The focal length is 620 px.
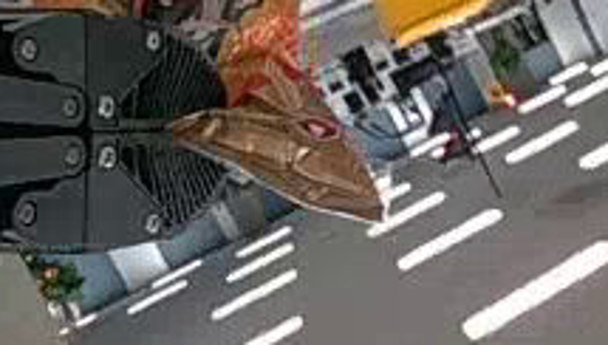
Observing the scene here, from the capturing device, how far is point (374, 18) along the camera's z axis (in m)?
7.09

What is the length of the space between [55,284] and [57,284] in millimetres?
57

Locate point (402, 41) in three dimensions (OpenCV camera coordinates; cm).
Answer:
(61.2, -81.6, 372.8)

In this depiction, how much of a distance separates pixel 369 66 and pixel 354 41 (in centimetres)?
119.4

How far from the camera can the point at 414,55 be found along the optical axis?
8.92 meters

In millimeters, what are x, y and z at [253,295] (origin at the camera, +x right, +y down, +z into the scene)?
(-639, 1646, 8689)

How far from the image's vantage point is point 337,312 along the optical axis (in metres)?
6.15

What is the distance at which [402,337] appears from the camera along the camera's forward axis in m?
4.71

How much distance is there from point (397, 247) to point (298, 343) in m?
2.08

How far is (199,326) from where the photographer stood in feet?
28.11

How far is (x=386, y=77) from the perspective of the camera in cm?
977.9

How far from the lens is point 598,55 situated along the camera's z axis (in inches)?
490.20

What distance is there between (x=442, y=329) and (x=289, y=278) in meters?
4.27

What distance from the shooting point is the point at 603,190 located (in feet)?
17.97

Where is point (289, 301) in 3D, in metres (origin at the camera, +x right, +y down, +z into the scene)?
(-0.131, 1.499, 7.480)

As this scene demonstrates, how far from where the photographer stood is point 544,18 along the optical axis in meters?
12.86

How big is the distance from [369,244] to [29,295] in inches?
228.22

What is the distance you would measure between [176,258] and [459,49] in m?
8.61
